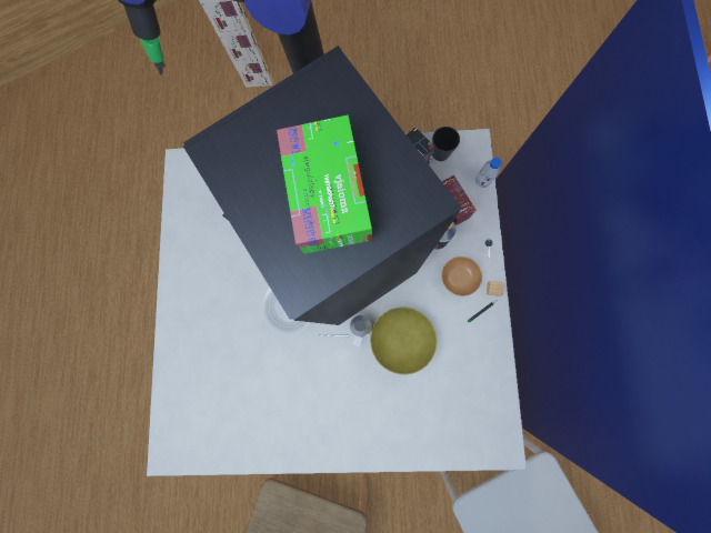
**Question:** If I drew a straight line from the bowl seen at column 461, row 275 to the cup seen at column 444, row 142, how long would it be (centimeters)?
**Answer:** 43.1

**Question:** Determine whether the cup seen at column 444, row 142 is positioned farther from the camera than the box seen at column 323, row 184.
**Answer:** Yes.

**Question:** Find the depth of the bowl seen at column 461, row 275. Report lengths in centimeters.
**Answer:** 110.8

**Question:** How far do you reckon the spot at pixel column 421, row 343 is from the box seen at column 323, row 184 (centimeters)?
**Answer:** 72.9

